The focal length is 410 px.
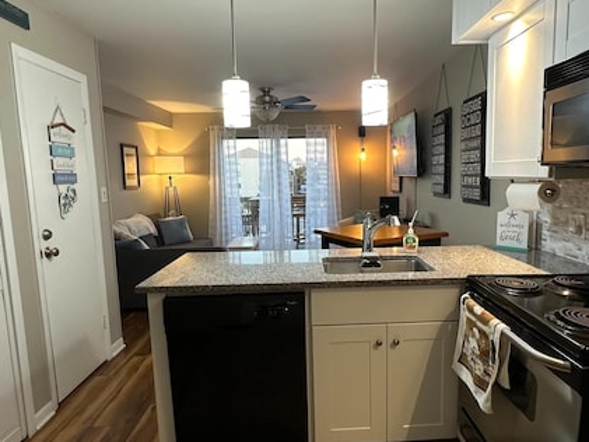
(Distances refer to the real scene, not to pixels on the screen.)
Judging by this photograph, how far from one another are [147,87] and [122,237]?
1.68 m

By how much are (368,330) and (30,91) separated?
88.6 inches

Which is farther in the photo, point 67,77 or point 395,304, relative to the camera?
point 67,77

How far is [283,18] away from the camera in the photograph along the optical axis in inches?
108

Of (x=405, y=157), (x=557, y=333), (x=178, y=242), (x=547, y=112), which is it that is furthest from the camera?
(x=178, y=242)

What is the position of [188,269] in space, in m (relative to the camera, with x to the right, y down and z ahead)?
(-0.51, 0.24, 2.09)

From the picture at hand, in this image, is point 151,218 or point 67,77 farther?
point 151,218

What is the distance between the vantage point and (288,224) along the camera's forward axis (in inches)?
256

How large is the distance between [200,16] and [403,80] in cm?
245

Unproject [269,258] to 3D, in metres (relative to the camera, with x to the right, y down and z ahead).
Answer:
(-0.13, 0.21, 2.29)

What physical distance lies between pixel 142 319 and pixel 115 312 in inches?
31.9

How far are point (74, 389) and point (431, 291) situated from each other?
2384 mm

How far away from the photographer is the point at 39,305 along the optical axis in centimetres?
247

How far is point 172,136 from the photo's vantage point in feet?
21.8

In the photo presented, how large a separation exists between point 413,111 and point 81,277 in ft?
11.9

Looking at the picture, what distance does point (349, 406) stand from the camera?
1862 millimetres

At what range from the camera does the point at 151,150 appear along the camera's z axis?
6.38m

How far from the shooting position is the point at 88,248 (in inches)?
117

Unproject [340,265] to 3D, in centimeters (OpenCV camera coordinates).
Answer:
(26, 24, 225)

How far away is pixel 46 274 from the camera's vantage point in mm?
2538

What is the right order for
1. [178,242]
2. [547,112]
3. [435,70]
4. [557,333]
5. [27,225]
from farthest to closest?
[178,242], [435,70], [27,225], [547,112], [557,333]

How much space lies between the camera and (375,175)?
21.5ft

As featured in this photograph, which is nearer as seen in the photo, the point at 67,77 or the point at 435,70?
the point at 67,77
